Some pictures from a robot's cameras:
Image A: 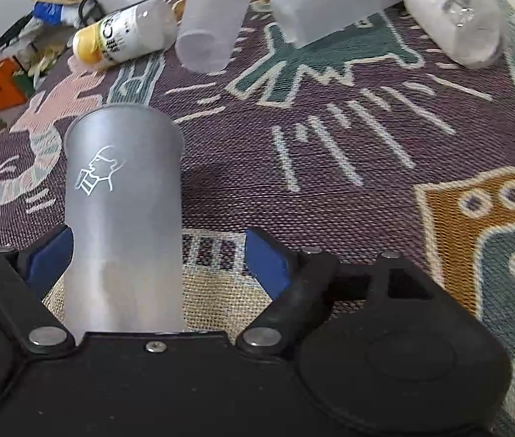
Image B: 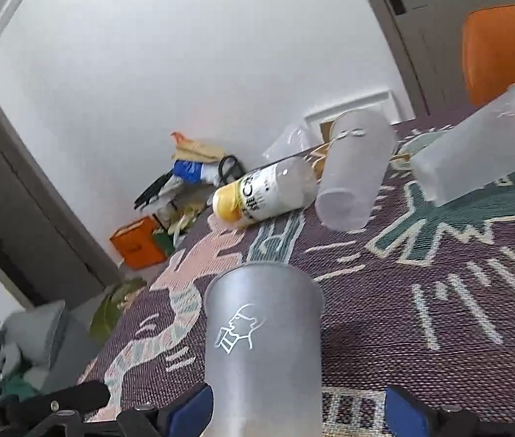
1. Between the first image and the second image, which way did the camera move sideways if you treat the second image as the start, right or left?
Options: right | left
right
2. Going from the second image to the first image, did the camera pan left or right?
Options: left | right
right
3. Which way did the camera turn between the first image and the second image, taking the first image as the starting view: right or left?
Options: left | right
left
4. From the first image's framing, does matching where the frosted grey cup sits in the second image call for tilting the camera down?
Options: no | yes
no
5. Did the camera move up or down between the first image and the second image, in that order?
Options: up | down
up
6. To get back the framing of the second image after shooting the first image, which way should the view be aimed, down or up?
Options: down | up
up
